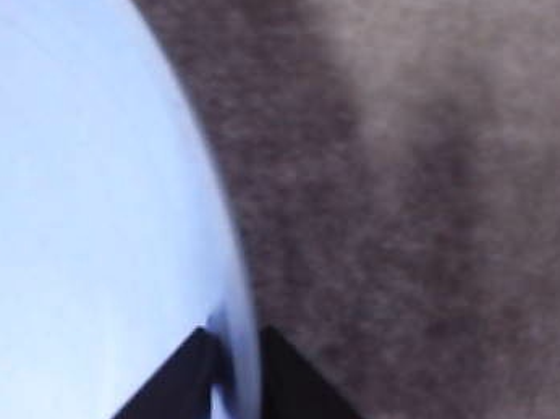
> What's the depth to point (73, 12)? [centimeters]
12.3 cm or so.
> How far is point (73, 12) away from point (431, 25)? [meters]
Close to 0.060 m.
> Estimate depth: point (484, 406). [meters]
Close to 0.114 m.
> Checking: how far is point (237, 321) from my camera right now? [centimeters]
Around 11.3 cm.
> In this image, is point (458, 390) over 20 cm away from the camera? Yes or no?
no
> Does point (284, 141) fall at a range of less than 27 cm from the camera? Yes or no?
yes
